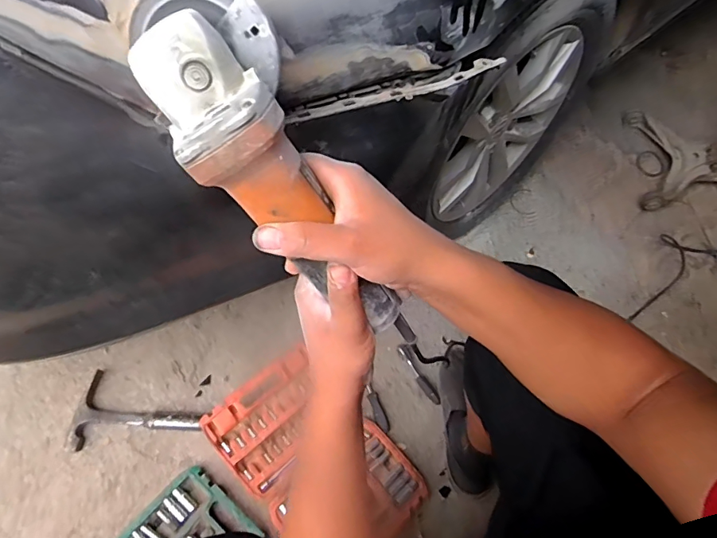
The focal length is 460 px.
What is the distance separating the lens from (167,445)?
0.904 meters

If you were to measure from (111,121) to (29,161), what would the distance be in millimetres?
68

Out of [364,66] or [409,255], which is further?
[364,66]

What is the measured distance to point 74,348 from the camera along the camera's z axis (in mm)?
596

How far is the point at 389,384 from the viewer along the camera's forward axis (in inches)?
38.49

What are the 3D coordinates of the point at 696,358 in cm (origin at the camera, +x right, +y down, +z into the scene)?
(79.2, 21.0, 103.5)

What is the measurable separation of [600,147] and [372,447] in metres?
1.089

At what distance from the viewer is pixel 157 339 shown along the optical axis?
100.6 centimetres

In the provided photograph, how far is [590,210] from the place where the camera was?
1.234 metres

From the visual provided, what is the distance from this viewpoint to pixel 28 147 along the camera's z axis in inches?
14.03

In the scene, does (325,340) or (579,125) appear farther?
(579,125)

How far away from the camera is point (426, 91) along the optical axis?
50.2cm

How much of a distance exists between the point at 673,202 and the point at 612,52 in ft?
1.471

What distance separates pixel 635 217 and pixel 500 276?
3.523 ft

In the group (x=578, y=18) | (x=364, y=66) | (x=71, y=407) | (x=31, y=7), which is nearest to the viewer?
(x=31, y=7)

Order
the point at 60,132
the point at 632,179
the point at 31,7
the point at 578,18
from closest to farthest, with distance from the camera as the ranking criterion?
the point at 31,7
the point at 60,132
the point at 578,18
the point at 632,179

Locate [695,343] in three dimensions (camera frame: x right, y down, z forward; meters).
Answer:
(0.796, 0.176, 1.045)

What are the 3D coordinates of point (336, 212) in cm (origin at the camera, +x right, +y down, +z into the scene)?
(-1.6, -4.3, 34.9)

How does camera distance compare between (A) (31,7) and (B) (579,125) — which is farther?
(B) (579,125)

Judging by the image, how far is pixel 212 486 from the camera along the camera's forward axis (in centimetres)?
86.2

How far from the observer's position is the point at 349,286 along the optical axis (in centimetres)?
35.2

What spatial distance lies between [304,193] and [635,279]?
43.64 inches

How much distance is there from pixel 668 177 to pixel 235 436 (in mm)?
1311
